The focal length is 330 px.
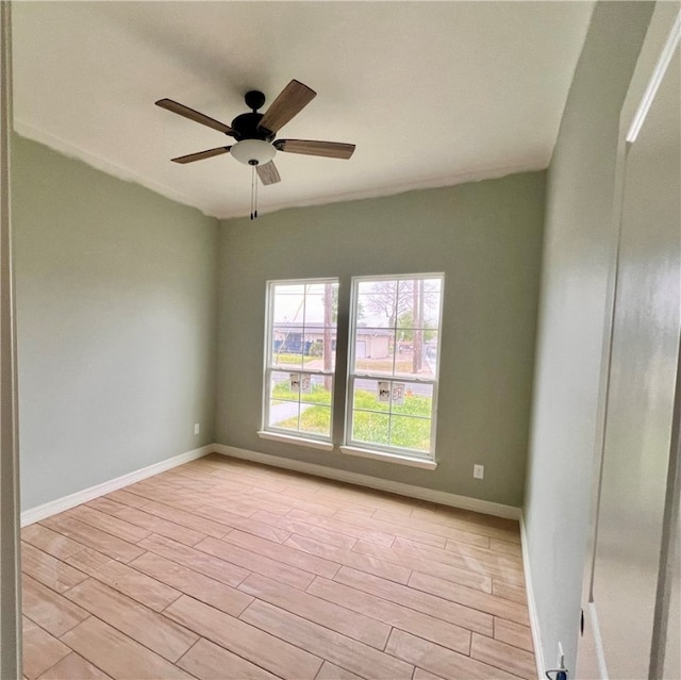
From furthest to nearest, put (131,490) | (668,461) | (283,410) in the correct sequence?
1. (283,410)
2. (131,490)
3. (668,461)

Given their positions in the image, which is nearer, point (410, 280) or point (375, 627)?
point (375, 627)

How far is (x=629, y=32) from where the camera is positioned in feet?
2.88

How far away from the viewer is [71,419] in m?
2.54

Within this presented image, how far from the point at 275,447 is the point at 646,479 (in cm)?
338

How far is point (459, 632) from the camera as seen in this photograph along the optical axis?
5.20ft

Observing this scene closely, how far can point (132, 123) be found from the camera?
214 centimetres

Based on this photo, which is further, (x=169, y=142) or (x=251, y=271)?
(x=251, y=271)

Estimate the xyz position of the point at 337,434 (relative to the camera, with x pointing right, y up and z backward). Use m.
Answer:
(-0.03, -0.92, -3.21)

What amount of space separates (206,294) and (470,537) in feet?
11.0

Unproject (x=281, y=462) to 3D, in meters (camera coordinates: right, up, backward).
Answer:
(-0.62, -1.29, -3.47)

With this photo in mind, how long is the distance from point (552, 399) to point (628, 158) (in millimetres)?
1249

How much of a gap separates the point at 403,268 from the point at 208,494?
2.60 m

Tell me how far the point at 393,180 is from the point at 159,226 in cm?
221

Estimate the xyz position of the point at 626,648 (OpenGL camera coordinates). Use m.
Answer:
(0.41, -0.45, -0.48)

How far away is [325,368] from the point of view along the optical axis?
3.34m

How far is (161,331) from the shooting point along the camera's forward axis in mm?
3197

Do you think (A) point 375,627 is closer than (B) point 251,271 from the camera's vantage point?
Yes

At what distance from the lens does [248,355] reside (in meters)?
3.66

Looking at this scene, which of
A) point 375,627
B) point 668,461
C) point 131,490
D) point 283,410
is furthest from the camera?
point 283,410

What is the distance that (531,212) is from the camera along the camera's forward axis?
2494mm

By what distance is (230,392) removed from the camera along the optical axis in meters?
3.77

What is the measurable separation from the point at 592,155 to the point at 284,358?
2.97m
